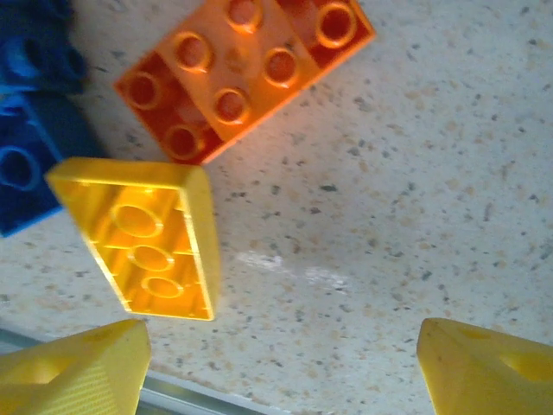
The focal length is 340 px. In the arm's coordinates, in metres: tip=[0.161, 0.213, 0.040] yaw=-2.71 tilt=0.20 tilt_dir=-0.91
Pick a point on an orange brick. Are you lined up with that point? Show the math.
Orange brick: pixel (242, 78)
Spot straight below the gripper: (286, 280)
Error right in the image ≈ -0.011 m
Error up in the image ≈ 0.068 m
Image right, in the arm's axes = (cos(yaw), sin(yaw)) = (cos(-2.71), sin(-2.71)) = (-0.908, -0.418)
Image up, in the arm's axes = (-sin(yaw), cos(yaw)) = (0.418, -0.908)
Move = error right × image right + error up × image up = -0.011 × (-0.908, -0.418) + 0.068 × (0.418, -0.908) = (0.038, -0.057) m
Goal = tip + move = (0.161, 0.213) + (0.038, -0.057) = (0.199, 0.156) m
Distance to move = √(0.038² + (-0.057)²) = 0.069 m
Lined up (within 0.02 m)? 0.069 ≥ 0.02, so no
